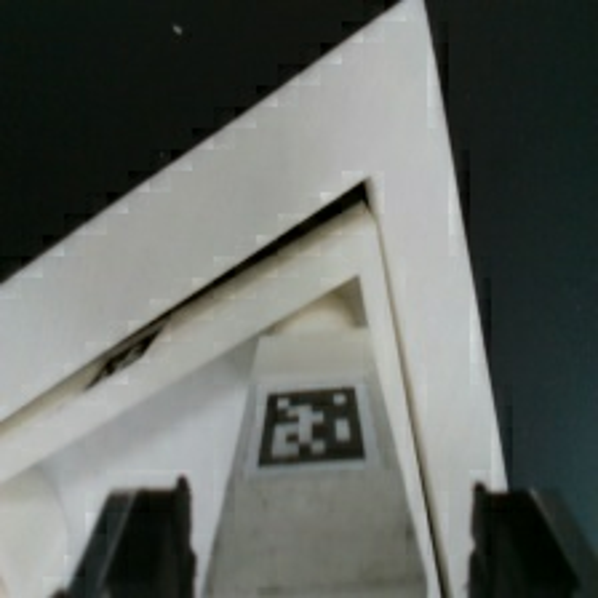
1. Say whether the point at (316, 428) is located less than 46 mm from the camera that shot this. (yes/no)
No
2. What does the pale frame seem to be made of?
Probably white plastic
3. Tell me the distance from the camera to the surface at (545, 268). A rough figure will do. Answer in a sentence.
Looking through the camera, the surface at (545, 268) is about 140 mm away.
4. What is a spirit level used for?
A spirit level is used to check whether a surface is perfectly horizontal or vertical.
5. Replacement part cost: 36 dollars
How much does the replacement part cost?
The replacement part costs 36 dollars.
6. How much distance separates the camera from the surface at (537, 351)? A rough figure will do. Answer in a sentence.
The camera is separated from the surface at (537, 351) by 144 mm.
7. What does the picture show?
A close view of white parts with a black-and-white square marker, set inside a white angled frame on a dark surface, with two dark gripper fingers at the bottom edge.
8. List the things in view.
A white angled frame, white parts inside it, black-and-white markers, a dark surface and two dark gripper fingers.
